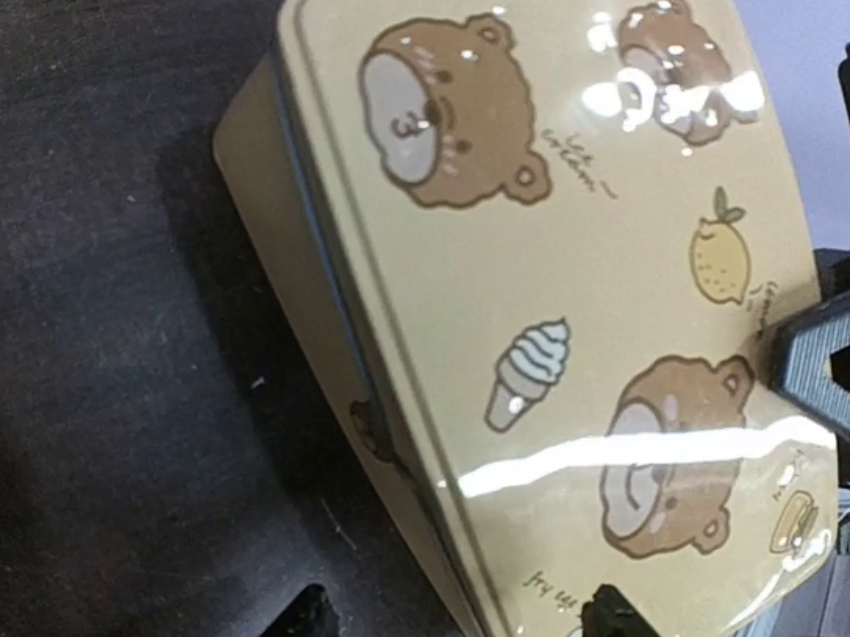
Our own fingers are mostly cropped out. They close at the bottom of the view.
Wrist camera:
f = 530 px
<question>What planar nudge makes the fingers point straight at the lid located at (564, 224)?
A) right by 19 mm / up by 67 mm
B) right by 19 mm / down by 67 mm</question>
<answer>A)</answer>
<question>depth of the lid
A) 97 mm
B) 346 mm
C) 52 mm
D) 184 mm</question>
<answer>A)</answer>
